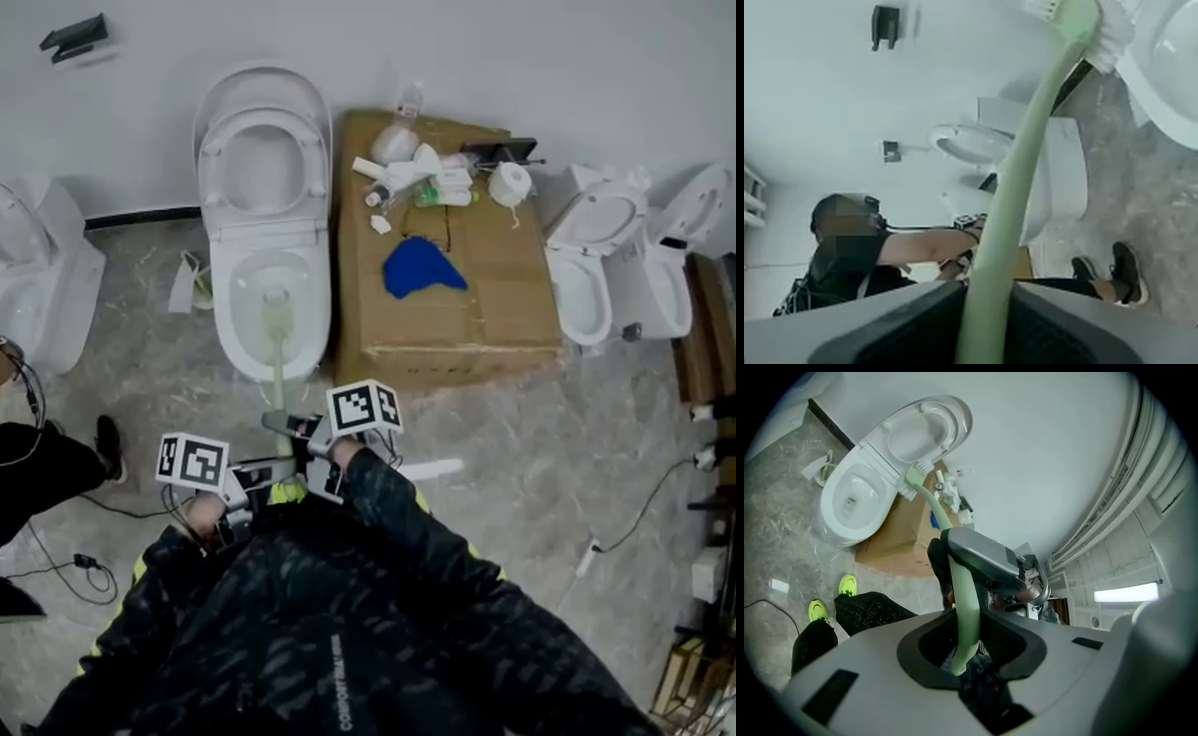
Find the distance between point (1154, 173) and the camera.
957 mm.

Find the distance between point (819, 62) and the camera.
1234 mm.

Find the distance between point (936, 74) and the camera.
1375 mm.

